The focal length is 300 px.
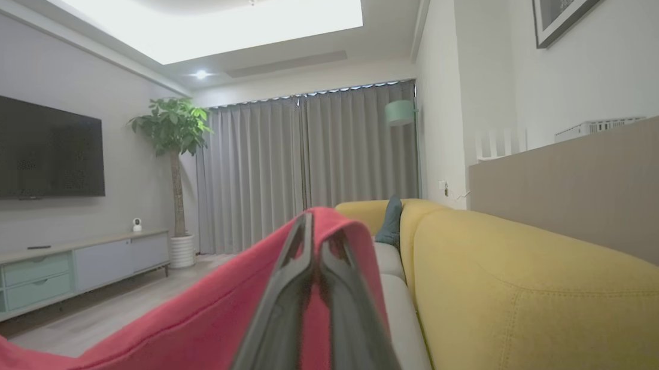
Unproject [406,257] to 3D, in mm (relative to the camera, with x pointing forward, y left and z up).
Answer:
(1728, -449, -424)

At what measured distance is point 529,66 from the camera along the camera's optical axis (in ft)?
4.851

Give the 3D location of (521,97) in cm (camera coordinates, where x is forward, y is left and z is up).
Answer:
(157.0, -98.9, 45.3)

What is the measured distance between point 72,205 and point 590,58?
3457mm

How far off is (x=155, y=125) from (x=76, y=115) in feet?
2.657

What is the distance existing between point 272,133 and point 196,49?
1.311m

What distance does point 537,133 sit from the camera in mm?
1432

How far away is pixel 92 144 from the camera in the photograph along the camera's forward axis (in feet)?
8.302

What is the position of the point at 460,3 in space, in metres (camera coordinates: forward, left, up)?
(1.706, -0.732, 1.015)

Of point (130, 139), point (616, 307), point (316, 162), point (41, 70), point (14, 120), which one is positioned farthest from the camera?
point (316, 162)

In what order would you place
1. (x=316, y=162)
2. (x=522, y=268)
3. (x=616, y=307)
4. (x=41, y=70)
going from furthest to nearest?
1. (x=316, y=162)
2. (x=41, y=70)
3. (x=522, y=268)
4. (x=616, y=307)

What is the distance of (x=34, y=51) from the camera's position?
217.0 cm

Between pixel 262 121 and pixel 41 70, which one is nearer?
pixel 41 70

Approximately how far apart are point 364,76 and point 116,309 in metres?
3.539

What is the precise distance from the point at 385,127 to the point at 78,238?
11.169 ft

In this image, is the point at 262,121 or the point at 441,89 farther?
the point at 262,121

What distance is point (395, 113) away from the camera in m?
3.122

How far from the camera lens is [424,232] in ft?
3.936

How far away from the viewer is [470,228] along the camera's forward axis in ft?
2.645

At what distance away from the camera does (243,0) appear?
269.6 centimetres

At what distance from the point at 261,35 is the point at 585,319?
3479mm

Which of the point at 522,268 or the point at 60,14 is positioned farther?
the point at 60,14

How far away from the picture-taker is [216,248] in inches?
161.31
